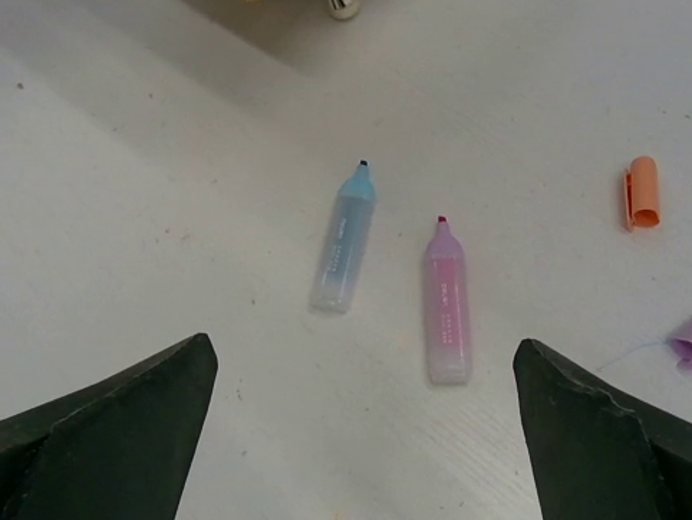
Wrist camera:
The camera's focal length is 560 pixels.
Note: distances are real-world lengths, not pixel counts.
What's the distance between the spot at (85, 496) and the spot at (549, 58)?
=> 16.0 inches
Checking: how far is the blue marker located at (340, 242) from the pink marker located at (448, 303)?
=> 3.0 inches
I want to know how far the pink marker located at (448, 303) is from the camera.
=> 12.6 inches
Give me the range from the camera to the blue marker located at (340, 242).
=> 13.5 inches
